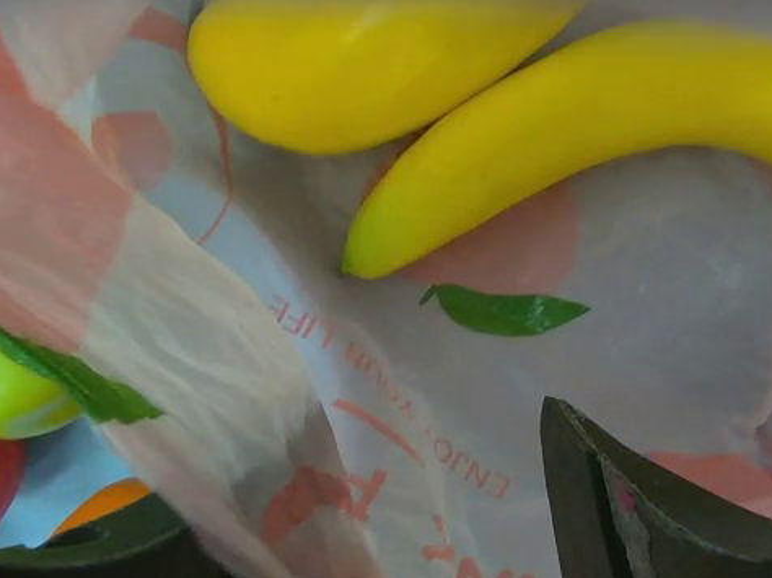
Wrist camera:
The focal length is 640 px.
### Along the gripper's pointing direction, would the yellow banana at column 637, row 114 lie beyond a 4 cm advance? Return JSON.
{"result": true}

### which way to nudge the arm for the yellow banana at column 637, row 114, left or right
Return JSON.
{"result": "right"}

